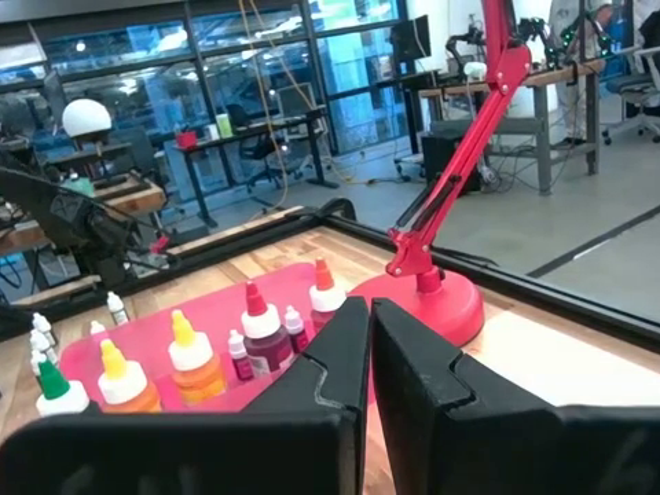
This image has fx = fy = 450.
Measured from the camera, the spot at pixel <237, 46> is 13.4 feet away.
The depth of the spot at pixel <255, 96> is 13.7 feet.
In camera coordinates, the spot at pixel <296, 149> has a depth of 14.2 feet.
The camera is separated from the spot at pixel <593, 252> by 7.1 feet.
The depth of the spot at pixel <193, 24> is 13.0 feet.
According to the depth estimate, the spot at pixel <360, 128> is 15.3 feet from the camera.
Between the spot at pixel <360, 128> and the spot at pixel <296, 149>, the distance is 2.6 feet.
